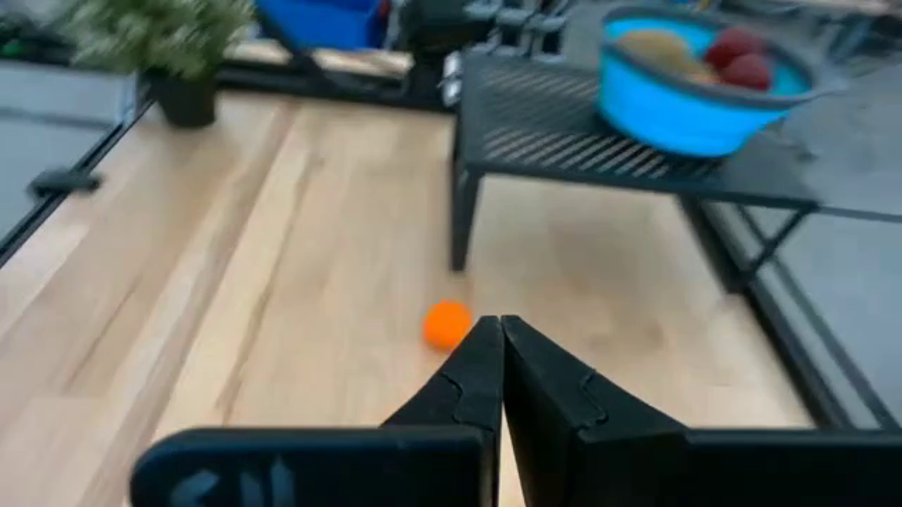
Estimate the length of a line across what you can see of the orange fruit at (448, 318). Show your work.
Real span: about 4.2 cm
Endpoints: (435, 346), (457, 301)
Apparent span = sqrt((457 - 435)^2 + (346 - 301)^2) = 50 px
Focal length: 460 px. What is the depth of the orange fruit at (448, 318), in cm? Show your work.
Distance = focal length * real span / apparent span = 460 * 4.2 / 50 = 38.6 cm
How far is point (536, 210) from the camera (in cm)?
55.2
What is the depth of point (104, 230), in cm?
44.0
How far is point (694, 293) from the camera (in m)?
0.489
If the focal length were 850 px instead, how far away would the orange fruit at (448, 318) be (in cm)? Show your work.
Distance = focal length * real span / apparent span = 850 * 4.2 / 50 = 71.4 cm
